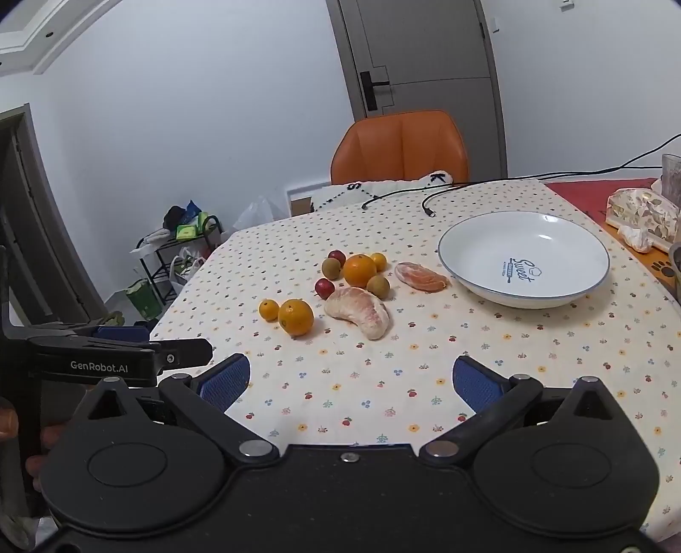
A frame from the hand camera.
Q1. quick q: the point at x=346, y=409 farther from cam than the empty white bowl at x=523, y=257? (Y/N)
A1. N

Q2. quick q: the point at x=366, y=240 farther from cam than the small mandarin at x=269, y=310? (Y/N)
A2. Y

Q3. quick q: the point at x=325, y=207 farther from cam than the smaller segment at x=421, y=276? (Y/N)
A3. Y

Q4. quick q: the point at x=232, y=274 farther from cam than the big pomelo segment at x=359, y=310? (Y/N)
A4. Y

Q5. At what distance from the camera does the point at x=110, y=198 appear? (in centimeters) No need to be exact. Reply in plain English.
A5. The range from the camera to the point at x=110, y=198 is 186 centimeters.

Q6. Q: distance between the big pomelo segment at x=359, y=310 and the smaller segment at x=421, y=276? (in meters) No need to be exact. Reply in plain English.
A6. From the big pomelo segment at x=359, y=310 to the smaller segment at x=421, y=276 it is 0.08 meters.

